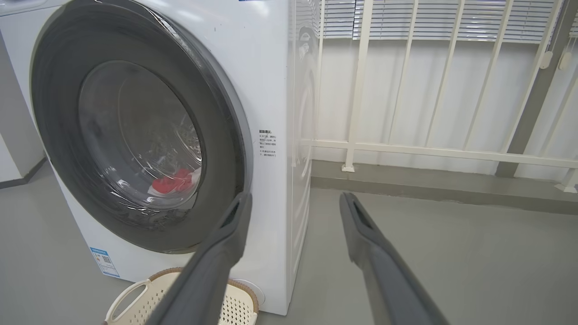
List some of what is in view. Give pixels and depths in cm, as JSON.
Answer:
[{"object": "machine", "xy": [271, 67], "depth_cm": 33.3}, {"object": "white railing", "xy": [407, 148], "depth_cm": 112.6}]

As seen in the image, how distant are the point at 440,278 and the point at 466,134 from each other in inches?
31.91

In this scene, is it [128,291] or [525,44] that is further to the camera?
[525,44]

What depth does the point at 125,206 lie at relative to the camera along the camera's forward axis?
49.1 centimetres

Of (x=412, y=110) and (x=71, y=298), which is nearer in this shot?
(x=71, y=298)

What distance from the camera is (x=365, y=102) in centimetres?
117.2

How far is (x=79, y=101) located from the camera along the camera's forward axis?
434 millimetres

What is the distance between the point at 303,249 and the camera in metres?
0.778

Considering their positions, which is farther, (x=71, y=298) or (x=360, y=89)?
(x=360, y=89)

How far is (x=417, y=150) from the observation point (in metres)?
1.119

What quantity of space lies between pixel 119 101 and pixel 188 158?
199mm

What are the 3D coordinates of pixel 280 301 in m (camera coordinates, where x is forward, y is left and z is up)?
(0.524, 0.017, -0.339)

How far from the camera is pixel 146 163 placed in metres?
0.566

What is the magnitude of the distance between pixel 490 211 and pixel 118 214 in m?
1.414

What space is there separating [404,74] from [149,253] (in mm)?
1251

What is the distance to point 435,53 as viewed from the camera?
1021 millimetres

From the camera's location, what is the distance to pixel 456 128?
43.94 inches

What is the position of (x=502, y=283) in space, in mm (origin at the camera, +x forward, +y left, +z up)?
(641, -667, -380)
